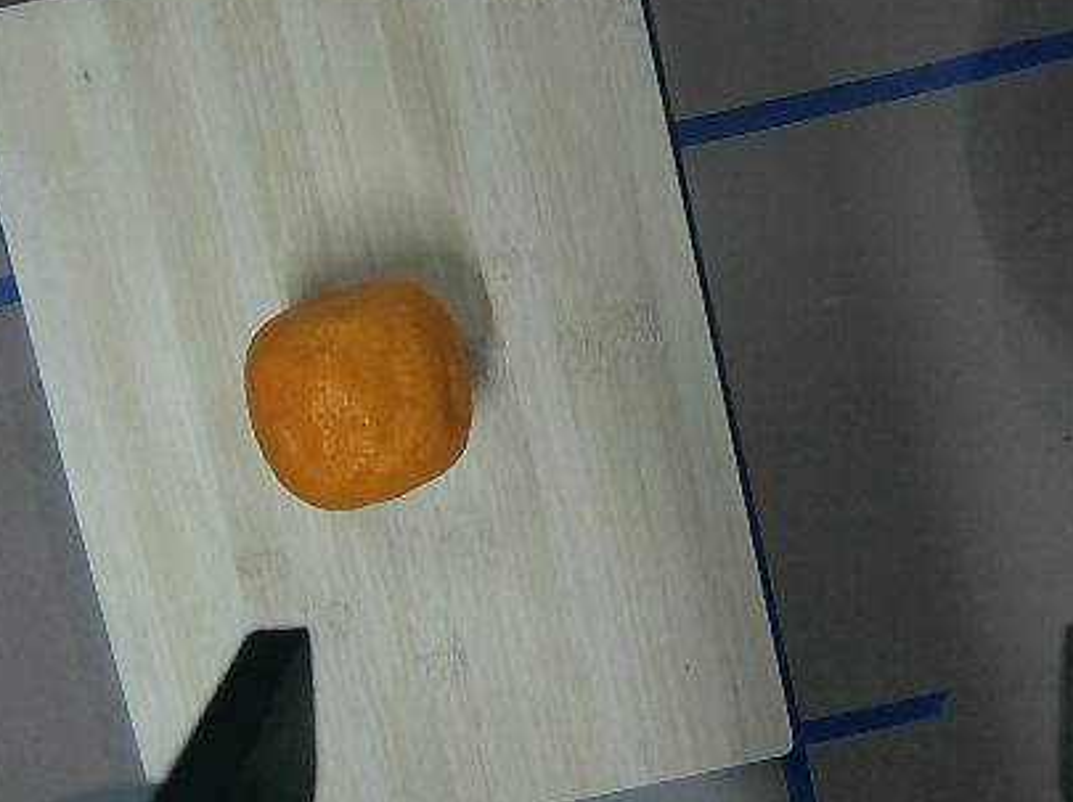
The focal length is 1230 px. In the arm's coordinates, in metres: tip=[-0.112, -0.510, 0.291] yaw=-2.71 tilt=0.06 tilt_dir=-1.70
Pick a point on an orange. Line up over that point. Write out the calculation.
Orange: at (358, 390)
Spot straight below the gripper: (598, 326)
Error right in the picture ≈ -0.077 m
Error up in the picture ≈ -0.007 m
Picture right, in the arm's axes = (cos(yaw), sin(yaw)) = (cos(-2.71), sin(-2.71)) = (-0.908, -0.418)
Picture up, in the arm's axes = (-sin(yaw), cos(yaw)) = (0.418, -0.908)
Move = error right * picture right + error up * picture up = -0.077 * (-0.908, -0.418) + (-0.007) * (0.418, -0.908) = (0.067, 0.039) m
Target = tip + move = (-0.112, -0.510) + (0.067, 0.039) = (-0.045, -0.471) m
Distance to move = sqrt(0.067^2 + 0.039^2) = 0.078 m
Lined up to begin with (within 0.02 m)? 0.078 >= 0.02, so no
